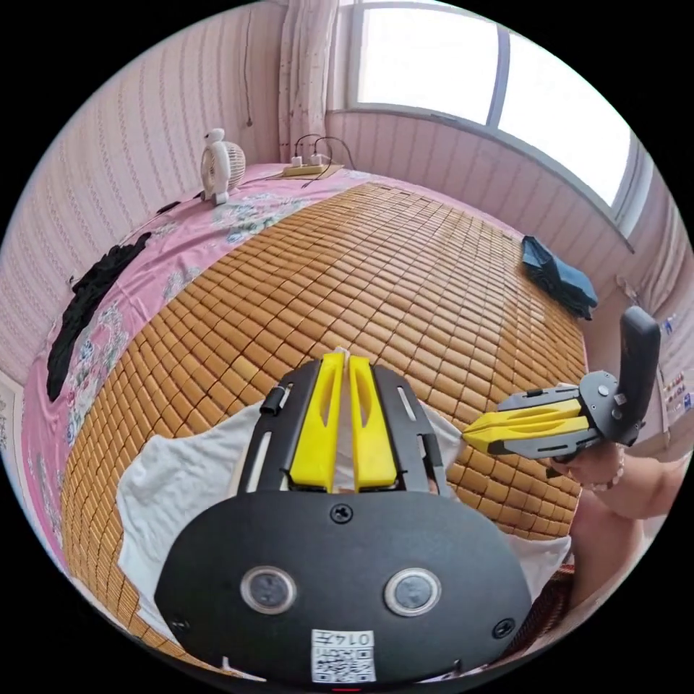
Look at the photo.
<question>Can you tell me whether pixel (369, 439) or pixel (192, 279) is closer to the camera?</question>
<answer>pixel (369, 439)</answer>
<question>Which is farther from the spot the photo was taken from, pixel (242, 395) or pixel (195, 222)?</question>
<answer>pixel (195, 222)</answer>
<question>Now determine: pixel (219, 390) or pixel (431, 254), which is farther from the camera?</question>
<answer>pixel (431, 254)</answer>
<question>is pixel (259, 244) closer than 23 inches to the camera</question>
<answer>yes</answer>
